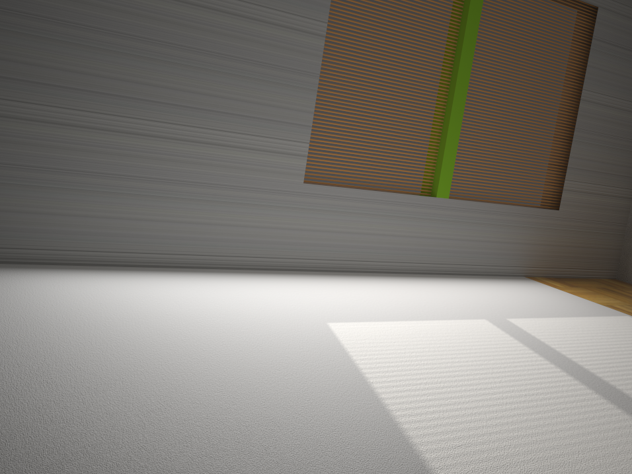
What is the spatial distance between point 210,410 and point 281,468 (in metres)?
0.40

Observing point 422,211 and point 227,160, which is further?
point 422,211

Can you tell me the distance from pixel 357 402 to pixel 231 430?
23.1 inches

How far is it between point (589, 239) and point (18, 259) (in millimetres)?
5170

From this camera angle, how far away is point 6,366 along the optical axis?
7.29ft

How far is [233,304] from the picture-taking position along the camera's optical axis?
339cm

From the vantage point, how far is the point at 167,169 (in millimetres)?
3791

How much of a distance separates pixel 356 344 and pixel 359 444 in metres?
1.00

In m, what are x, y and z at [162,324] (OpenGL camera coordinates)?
(-0.75, -0.43, -2.90)

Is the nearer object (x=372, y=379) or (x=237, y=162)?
(x=372, y=379)

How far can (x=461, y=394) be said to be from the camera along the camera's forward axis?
2647 millimetres

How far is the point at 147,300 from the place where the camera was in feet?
10.6

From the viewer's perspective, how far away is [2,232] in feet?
11.2

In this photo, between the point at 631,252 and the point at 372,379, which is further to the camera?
the point at 631,252

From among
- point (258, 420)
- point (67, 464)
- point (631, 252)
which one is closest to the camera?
point (67, 464)

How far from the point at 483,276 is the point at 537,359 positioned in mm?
2121

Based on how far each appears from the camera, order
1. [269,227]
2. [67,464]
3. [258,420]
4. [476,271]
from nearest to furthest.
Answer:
[67,464]
[258,420]
[269,227]
[476,271]

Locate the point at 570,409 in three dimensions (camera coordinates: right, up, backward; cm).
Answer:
(113, -76, -267)

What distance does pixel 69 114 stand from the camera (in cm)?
343

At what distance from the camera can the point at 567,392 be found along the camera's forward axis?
9.42 ft

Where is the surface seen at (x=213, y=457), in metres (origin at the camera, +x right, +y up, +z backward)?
(-0.32, -0.68, -1.86)

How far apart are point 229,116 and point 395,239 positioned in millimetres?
1742

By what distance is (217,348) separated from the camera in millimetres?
2713
